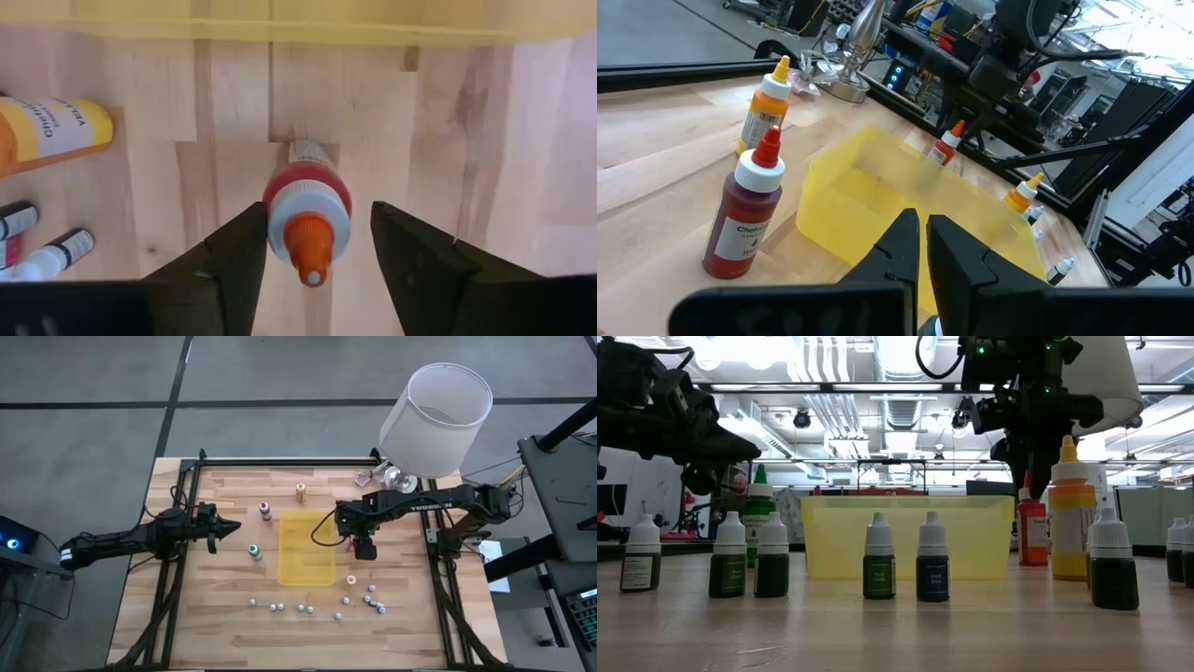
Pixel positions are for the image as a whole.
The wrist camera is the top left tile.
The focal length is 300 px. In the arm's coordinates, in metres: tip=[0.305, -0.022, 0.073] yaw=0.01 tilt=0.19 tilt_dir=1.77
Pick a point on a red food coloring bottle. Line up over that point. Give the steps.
Red food coloring bottle: pixel (306, 209)
Where the gripper would land: (325, 218)
Offset right in the picture ≈ -0.007 m
Offset up in the picture ≈ 0.007 m
Picture right, in the arm's axes = (cos(yaw), sin(yaw)) = (cos(0.01), sin(0.01)) = (1.000, 0.010)
Picture up, in the arm's axes = (-sin(yaw), cos(yaw)) = (-0.010, 1.000)
Move = offset right · picture right + offset up · picture up = -0.007 · (1.000, 0.010) + 0.007 · (-0.010, 1.000) = (-0.007, 0.007) m
Goal = tip + move = (0.305, -0.022) + (-0.007, 0.007) = (0.298, -0.015) m
Length of the move = √((-0.007)² + 0.007²) = 0.010 m
Already lined up (within 0.02 m)? 0.010 < 0.02, so yes
